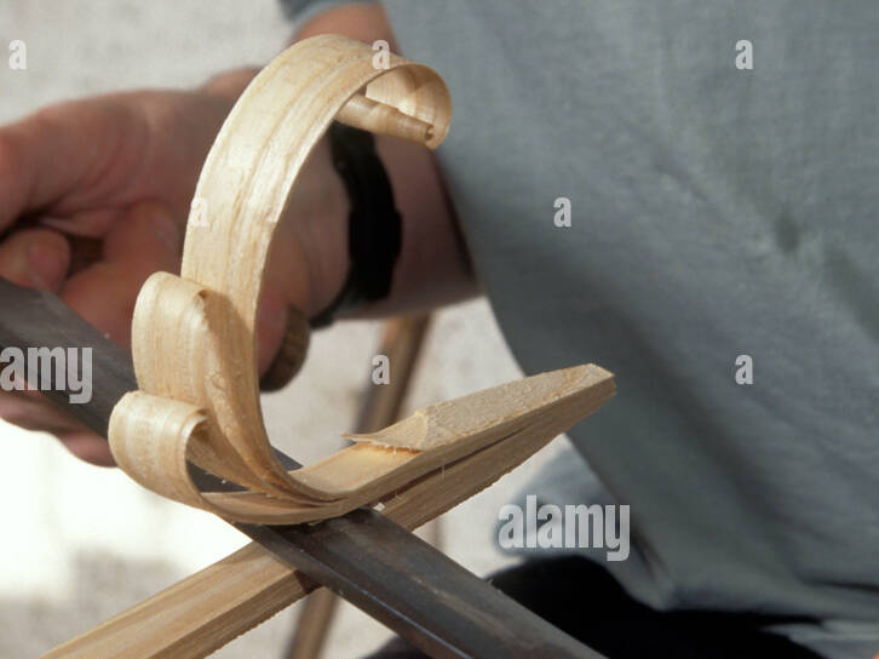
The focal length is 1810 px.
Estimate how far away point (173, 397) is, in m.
0.275
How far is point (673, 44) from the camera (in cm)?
36.4
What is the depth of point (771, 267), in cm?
36.6
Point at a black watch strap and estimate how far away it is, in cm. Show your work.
Location: (363, 222)
Opposite edges: (363, 131), (363, 303)
Size in pixels = 303 - 131 = 172 px
Real size ≈ 4.1 cm
Depth = focal length * real size / size in pixels = 1810 * 4.1 / 172 = 43.1 cm
